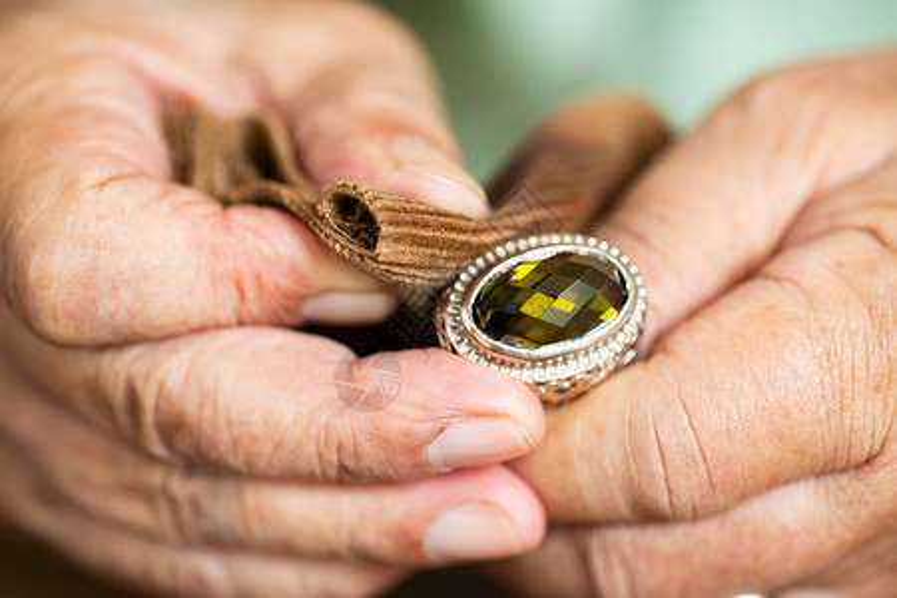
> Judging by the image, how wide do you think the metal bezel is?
approx. 1.8 centimetres
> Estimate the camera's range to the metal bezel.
approx. 13.9 centimetres
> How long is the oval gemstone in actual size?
approx. 1.7 centimetres
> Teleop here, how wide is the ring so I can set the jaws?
approx. 2.3 centimetres
